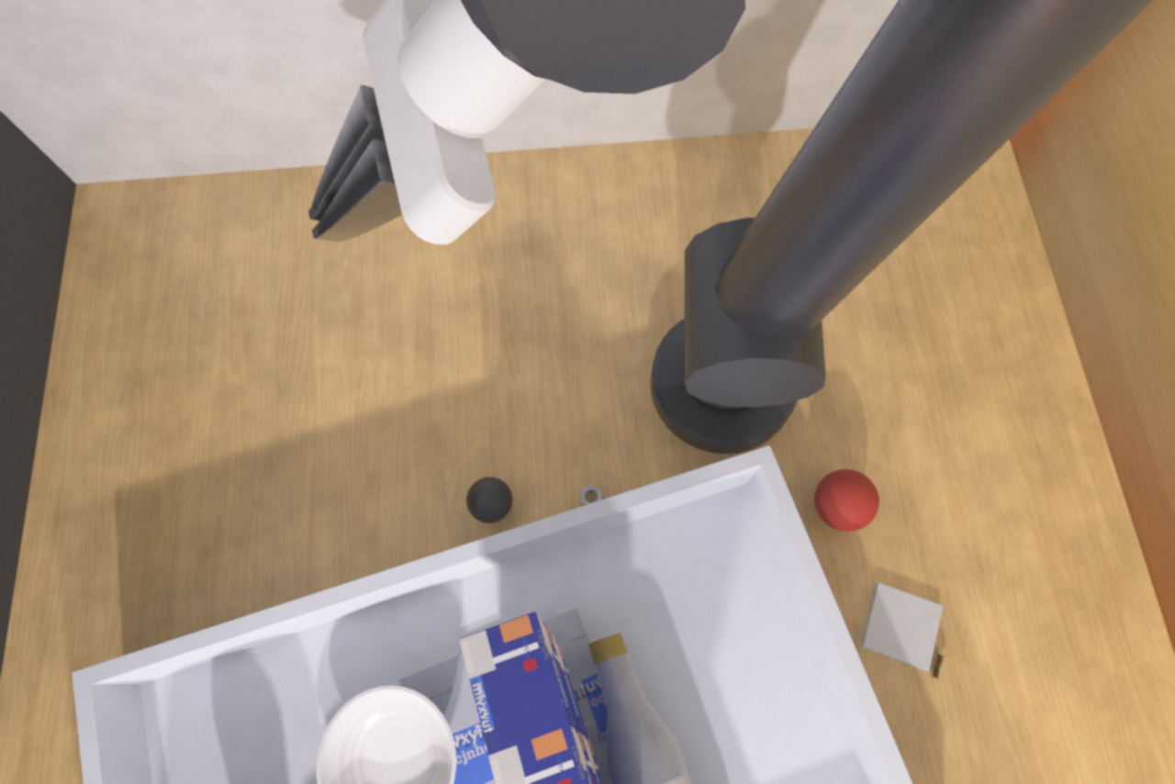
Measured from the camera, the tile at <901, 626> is 71.1 centimeters away.
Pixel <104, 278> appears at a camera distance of 84.2 centimeters.
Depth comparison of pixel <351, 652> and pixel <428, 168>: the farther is pixel <351, 652>.
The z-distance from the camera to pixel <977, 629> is 71.8 centimeters.
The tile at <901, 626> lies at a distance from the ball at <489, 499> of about 38.4 centimeters.
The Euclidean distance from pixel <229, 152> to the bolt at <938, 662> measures 86.3 centimeters.
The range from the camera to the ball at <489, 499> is 71.7 centimeters.
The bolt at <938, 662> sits 70.2 centimeters from the camera.
